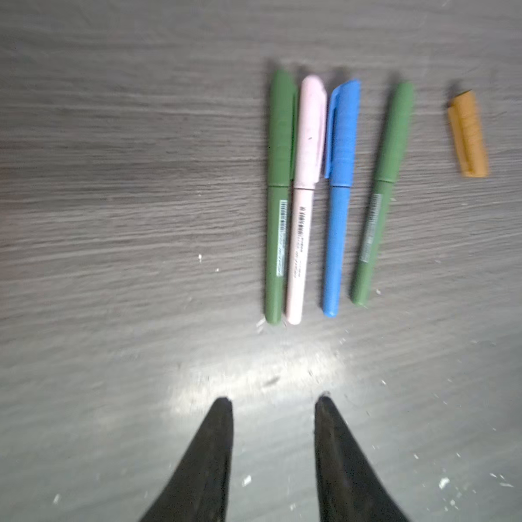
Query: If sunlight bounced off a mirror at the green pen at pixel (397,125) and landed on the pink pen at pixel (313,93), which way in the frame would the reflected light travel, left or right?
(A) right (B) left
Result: B
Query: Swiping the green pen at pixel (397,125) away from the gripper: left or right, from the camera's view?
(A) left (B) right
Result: B
